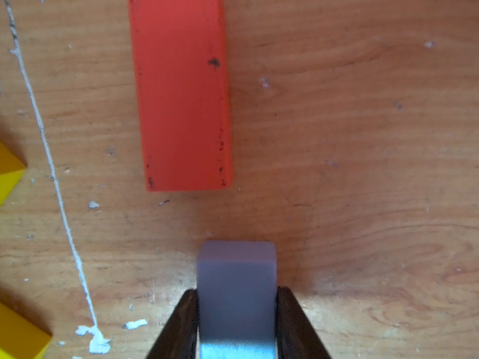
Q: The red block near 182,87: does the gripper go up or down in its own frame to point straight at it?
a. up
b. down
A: a
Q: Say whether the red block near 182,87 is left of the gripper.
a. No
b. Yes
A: b
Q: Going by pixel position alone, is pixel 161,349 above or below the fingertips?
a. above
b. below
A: b
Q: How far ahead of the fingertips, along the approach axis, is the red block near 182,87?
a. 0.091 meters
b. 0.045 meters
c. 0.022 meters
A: c
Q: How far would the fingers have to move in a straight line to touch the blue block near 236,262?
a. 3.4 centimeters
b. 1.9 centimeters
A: b
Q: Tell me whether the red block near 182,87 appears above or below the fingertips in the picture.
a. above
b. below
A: a
